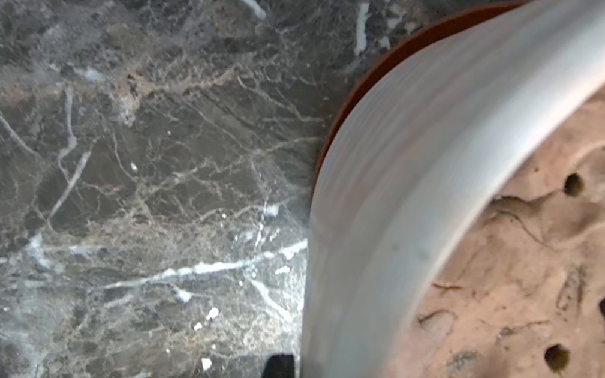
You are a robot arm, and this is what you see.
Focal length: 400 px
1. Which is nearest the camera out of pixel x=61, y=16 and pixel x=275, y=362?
pixel x=275, y=362
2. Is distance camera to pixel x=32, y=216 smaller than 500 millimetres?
yes
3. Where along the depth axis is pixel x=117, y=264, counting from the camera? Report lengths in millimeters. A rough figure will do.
249 millimetres
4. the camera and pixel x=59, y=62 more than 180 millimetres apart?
yes
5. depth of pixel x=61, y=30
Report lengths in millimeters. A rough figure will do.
219 millimetres
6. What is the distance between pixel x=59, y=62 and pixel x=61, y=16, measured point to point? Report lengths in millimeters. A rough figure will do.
23 millimetres
